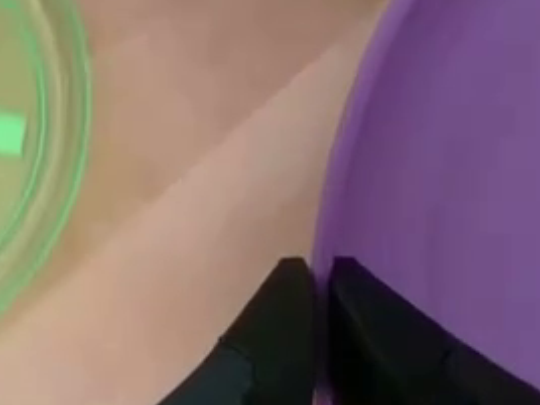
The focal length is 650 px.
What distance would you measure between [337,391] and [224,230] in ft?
0.377

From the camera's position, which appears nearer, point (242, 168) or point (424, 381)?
point (424, 381)

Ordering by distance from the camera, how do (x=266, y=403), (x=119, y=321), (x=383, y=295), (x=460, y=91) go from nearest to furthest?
(x=266, y=403)
(x=383, y=295)
(x=460, y=91)
(x=119, y=321)

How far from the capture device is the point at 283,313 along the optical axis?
3.25 inches

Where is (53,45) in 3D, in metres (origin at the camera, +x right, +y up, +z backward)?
(-0.068, 0.049, -0.201)

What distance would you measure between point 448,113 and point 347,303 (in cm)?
5.3

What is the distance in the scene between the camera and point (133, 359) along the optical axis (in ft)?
0.645

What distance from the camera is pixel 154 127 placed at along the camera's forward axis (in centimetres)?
20.0

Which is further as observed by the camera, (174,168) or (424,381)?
(174,168)

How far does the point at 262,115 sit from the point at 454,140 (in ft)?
0.280

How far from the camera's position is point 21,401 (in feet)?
0.645

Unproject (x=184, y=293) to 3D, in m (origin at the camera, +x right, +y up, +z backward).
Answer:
(-0.026, -0.027, -0.197)

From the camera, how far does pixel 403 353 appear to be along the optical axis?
7.2 centimetres

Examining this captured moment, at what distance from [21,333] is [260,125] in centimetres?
9.7

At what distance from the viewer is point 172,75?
20.0cm

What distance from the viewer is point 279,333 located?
7.7cm

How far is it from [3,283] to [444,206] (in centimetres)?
13.8

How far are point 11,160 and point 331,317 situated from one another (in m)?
0.146

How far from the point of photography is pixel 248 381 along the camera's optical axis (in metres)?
0.065

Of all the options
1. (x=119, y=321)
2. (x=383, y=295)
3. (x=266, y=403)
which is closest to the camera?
(x=266, y=403)

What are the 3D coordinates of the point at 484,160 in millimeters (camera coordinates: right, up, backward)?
(41, 8, -126)

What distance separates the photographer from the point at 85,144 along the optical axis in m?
0.199

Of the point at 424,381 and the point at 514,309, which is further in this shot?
the point at 514,309
